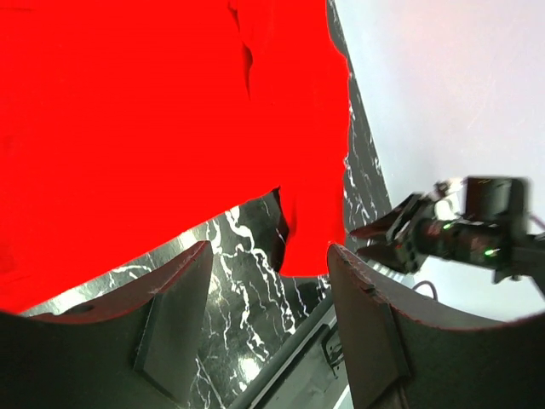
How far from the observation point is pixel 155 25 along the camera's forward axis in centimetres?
34.7

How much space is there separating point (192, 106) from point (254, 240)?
18.2cm

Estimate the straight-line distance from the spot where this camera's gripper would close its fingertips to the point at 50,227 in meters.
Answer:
0.220

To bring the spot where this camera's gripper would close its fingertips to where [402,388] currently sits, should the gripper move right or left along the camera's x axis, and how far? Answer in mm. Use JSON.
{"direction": "right", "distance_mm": 28}

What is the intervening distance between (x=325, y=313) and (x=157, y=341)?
0.487m

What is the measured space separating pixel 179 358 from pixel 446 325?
0.075m

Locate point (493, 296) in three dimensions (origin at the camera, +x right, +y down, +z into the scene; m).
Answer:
(0.502, 0.204, 0.750)

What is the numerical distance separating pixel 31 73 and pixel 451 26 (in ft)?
2.083

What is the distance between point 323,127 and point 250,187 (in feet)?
0.635

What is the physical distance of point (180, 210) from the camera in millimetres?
359

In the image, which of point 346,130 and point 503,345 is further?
point 346,130

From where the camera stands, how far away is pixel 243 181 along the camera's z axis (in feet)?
1.386

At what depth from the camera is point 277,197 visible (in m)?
0.470

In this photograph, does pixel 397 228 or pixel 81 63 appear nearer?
pixel 81 63

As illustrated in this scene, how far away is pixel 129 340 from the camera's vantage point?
0.065 meters

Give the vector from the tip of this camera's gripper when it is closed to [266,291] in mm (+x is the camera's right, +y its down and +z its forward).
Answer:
(-8, 93, 295)

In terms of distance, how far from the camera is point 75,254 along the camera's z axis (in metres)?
0.284

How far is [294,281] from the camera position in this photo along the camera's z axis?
0.484 metres

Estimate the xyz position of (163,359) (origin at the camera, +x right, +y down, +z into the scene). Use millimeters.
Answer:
(-29, 39, 85)

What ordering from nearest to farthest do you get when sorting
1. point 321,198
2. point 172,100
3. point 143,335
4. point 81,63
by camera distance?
point 143,335 → point 81,63 → point 172,100 → point 321,198

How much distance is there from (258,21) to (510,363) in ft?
1.612

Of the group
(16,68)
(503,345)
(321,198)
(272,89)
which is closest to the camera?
(503,345)

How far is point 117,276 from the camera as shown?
0.310 metres

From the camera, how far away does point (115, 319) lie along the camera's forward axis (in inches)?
2.45

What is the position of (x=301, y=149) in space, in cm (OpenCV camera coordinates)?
(4.1, -8.8, 50.4)

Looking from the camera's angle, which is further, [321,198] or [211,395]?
[321,198]

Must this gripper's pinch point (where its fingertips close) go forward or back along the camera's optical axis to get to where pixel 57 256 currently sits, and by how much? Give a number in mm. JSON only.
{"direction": "forward", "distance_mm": 125}
